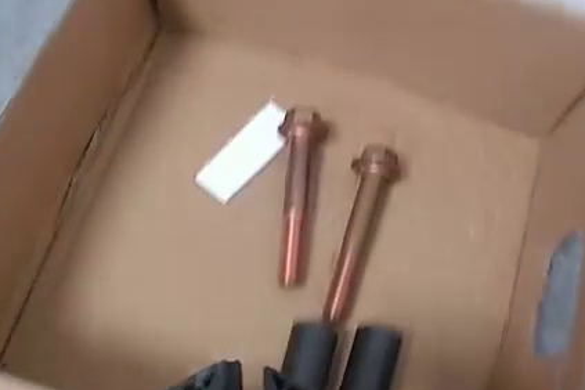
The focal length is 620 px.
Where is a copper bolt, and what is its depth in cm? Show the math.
Pixel: (376, 165)
Edges: (348, 312), (380, 146)
Apparent size = sqrt((380 - 348)^2 + (312 - 146)^2) = 169 px
Physical size: about 6.8 cm
Depth = focal length * physical size / apparent size = 620 * 6.8 / 169 = 24.9 cm
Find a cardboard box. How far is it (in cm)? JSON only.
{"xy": [85, 278], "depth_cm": 24.4}
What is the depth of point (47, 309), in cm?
23.9
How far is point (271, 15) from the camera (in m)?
0.258
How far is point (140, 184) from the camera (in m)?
0.258
